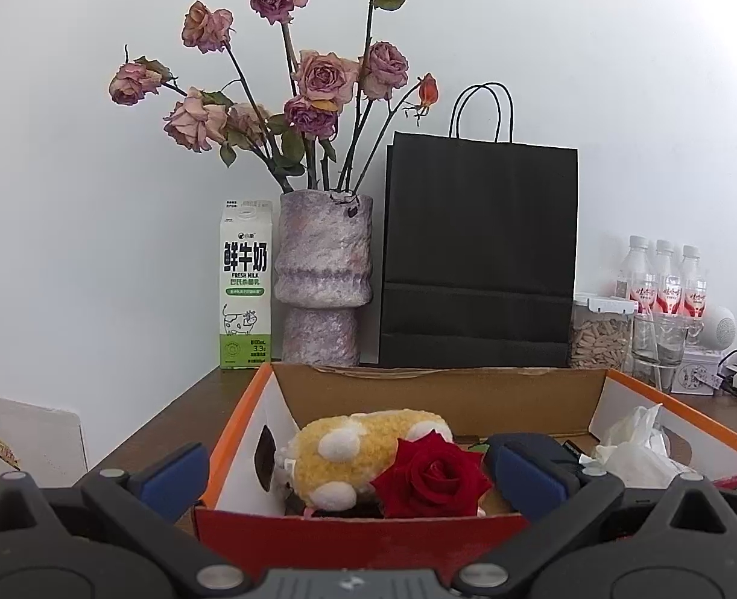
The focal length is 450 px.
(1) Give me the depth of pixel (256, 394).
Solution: 29.6 cm.
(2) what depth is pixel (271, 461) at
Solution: The depth is 27.3 cm.
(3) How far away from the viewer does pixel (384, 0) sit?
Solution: It's 40.6 cm away.
